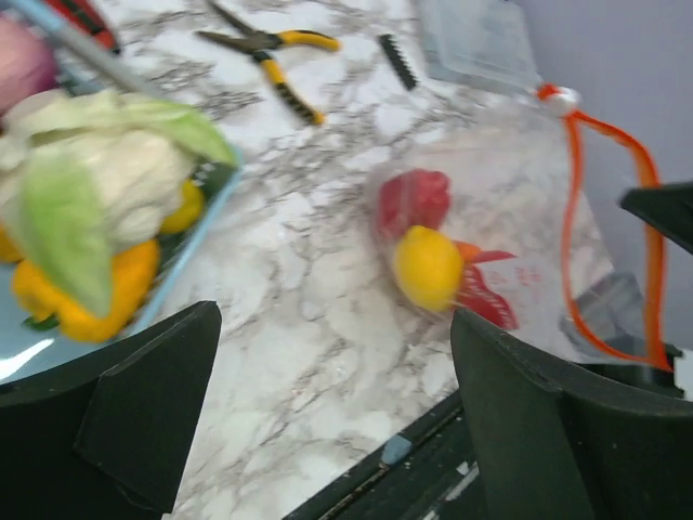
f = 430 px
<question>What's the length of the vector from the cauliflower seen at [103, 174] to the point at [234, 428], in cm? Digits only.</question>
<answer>23.9</answer>
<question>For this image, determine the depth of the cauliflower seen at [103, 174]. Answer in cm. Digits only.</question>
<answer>21.1</answer>
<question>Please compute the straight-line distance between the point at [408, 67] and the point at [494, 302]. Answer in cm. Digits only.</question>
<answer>33.9</answer>
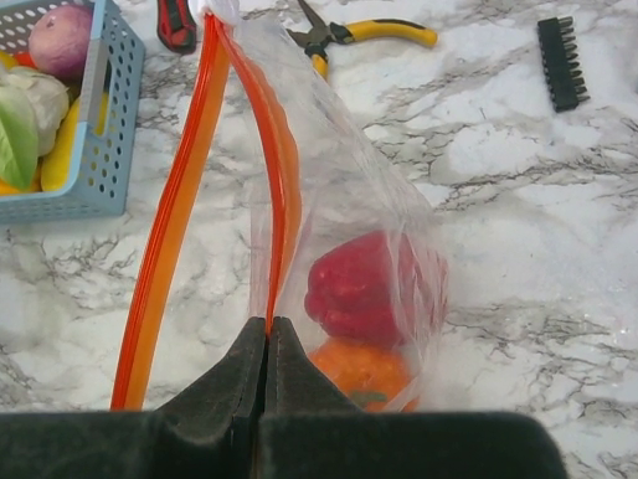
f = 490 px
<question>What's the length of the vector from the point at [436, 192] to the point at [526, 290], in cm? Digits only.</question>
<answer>9.9</answer>
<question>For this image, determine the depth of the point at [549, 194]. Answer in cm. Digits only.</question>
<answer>36.6</answer>
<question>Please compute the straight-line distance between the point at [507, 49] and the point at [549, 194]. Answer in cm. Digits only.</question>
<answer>12.7</answer>
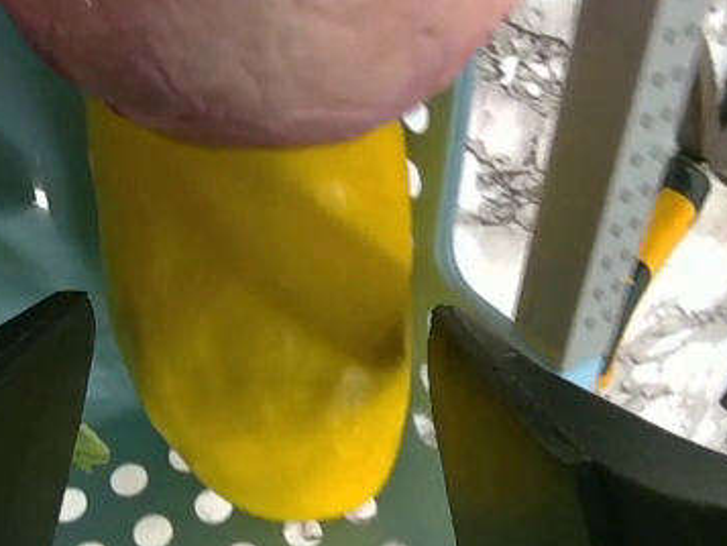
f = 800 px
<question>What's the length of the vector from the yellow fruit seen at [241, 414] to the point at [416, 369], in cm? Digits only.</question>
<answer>4.8</answer>
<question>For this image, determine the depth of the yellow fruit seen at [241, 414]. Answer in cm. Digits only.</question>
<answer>13.9</answer>
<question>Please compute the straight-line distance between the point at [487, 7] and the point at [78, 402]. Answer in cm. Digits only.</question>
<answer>10.0</answer>
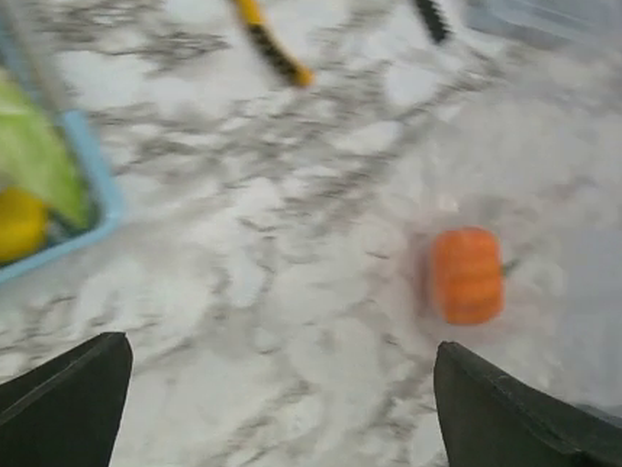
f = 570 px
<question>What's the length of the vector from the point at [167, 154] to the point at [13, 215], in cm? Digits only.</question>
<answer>13.0</answer>
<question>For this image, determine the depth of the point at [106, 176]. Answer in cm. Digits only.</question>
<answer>29.6</answer>
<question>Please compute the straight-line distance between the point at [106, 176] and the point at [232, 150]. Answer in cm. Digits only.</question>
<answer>14.2</answer>
